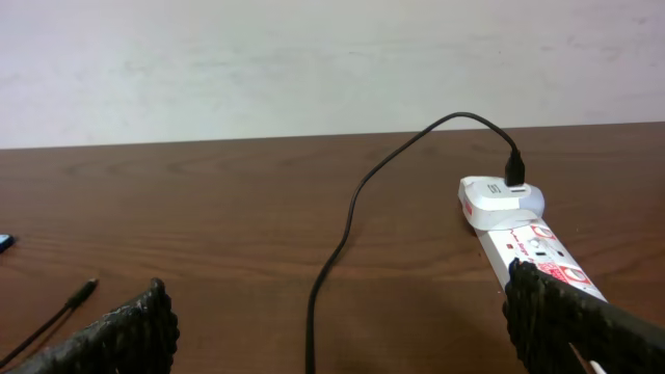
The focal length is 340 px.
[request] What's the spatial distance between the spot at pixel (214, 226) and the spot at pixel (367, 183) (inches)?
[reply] 8.2
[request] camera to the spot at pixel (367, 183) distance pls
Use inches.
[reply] 18.5
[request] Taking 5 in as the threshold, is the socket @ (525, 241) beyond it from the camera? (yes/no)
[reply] Yes
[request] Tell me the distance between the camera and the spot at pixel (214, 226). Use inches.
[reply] 16.1
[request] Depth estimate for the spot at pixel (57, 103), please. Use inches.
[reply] 25.1
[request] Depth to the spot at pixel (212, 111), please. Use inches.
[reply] 24.4
